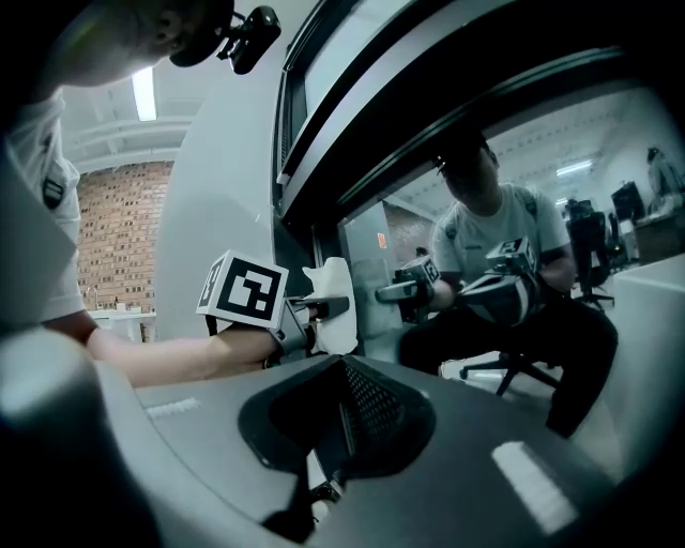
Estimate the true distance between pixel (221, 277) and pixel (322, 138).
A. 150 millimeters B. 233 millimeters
B
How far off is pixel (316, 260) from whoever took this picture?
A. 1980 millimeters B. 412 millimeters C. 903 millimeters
B
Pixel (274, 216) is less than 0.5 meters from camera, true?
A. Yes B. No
A
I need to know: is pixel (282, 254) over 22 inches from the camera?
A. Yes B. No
B
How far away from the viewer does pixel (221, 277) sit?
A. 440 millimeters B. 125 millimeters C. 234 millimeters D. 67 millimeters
B
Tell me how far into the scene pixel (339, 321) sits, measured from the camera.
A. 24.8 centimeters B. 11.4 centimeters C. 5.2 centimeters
A
